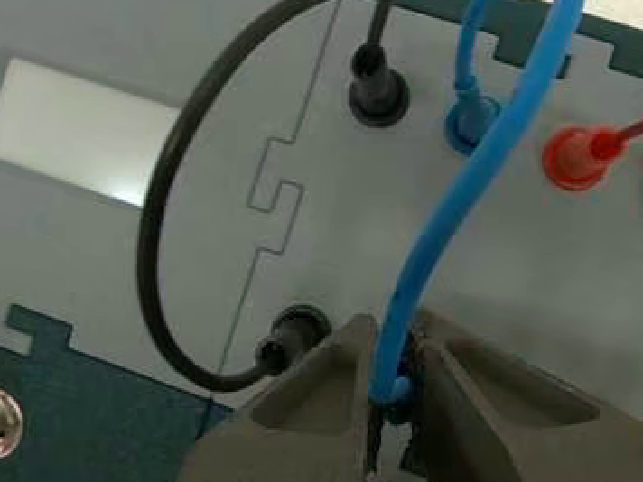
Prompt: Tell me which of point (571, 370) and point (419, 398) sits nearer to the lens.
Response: Point (419, 398).

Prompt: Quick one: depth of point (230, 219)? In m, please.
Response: Roughly 0.179m.

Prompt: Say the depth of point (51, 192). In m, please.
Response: Roughly 0.185m.

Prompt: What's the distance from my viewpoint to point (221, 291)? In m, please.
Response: Roughly 0.179m.

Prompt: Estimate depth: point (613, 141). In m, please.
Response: Roughly 0.136m.

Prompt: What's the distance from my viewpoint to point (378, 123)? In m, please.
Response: Roughly 0.170m.

